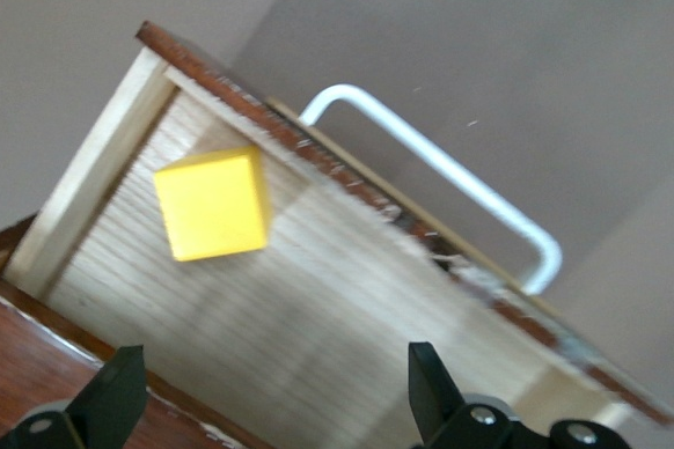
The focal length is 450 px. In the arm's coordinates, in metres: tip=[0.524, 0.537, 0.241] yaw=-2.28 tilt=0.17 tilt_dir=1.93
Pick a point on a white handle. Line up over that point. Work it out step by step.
White handle: at (361, 100)
Where the gripper would land: (302, 235)
Error right in the image: about 0.035 m
Error up in the image: about 0.084 m
Image right, in the arm's axes = (cos(yaw), sin(yaw)) = (cos(-2.28), sin(-2.28)) = (-0.651, -0.759)
Image up, in the arm's axes = (-sin(yaw), cos(yaw)) = (0.759, -0.651)
Move = error right * image right + error up * image up = 0.035 * (-0.651, -0.759) + 0.084 * (0.759, -0.651) = (0.041, -0.081) m
Target = tip + move = (0.524, 0.537) + (0.041, -0.081) = (0.565, 0.456) m
Length of the move = sqrt(0.041^2 + (-0.081)^2) = 0.091 m
Lined up already (within 0.02 m)? 0.091 >= 0.02, so no
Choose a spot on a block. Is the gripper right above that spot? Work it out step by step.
Block: at (214, 201)
Where the gripper would land: (302, 235)
Error right in the image: about -0.038 m
Error up in the image: about 0.038 m
Image right, in the arm's axes = (cos(yaw), sin(yaw)) = (cos(-2.28), sin(-2.28)) = (-0.651, -0.759)
Image up, in the arm's axes = (-sin(yaw), cos(yaw)) = (0.759, -0.651)
Move = error right * image right + error up * image up = -0.038 * (-0.651, -0.759) + 0.038 * (0.759, -0.651) = (0.054, 0.004) m
Target = tip + move = (0.524, 0.537) + (0.054, 0.004) = (0.578, 0.541) m
Length of the move = sqrt(0.054^2 + 0.004^2) = 0.054 m
Lined up (within 0.02 m)? 0.054 >= 0.02, so no
